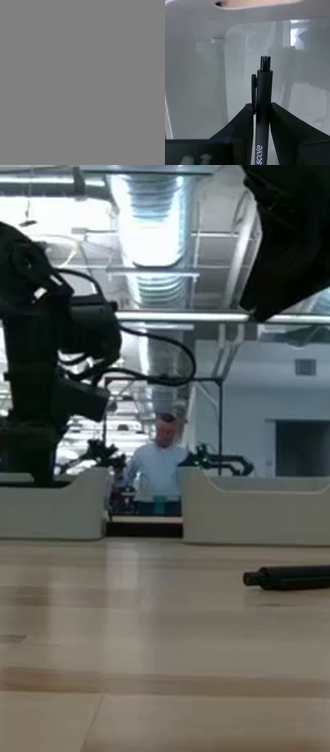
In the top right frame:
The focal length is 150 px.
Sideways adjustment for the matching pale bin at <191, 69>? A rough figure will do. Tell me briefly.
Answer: 6 cm left or so.
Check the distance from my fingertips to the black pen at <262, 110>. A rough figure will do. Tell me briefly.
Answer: Approximately 1 cm.
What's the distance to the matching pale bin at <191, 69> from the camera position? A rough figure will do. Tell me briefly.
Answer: I'd estimate 14 cm.
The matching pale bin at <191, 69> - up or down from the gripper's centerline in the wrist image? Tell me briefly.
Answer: In the picture, up.
